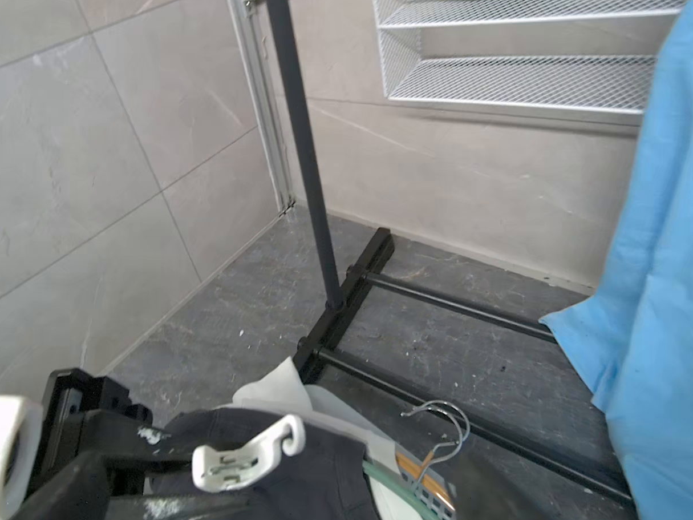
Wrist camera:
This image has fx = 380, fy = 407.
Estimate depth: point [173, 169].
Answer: 26.1 in
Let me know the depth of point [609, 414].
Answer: 18.5 in
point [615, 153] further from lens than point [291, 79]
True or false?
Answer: true
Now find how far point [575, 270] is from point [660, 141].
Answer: 11.8 in
